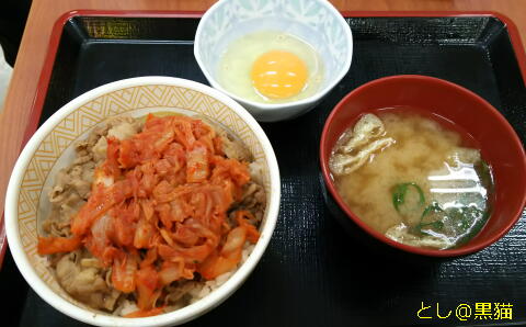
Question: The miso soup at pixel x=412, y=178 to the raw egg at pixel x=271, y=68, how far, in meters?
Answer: Approximately 0.13 m

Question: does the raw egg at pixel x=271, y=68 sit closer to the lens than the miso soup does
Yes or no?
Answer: No

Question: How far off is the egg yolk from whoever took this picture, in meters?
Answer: Approximately 0.40 m

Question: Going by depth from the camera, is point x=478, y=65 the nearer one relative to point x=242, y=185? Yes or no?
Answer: No

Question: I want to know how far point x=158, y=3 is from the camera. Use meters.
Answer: Approximately 0.45 m

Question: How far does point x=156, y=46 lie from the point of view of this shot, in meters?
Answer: Approximately 0.43 m

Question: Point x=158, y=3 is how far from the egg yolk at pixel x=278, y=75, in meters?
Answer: Approximately 0.12 m

